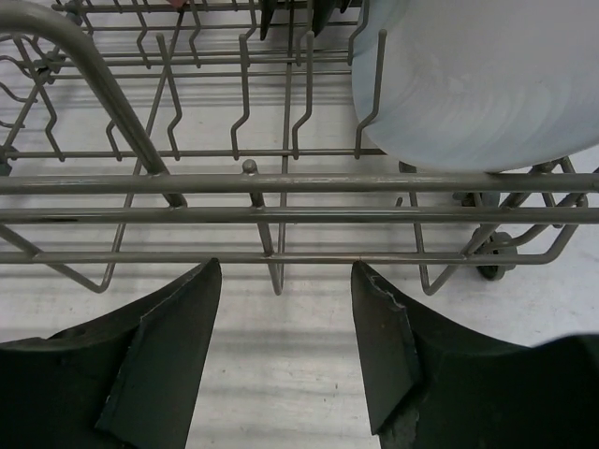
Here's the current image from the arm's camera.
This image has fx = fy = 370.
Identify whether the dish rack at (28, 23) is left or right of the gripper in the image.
Left
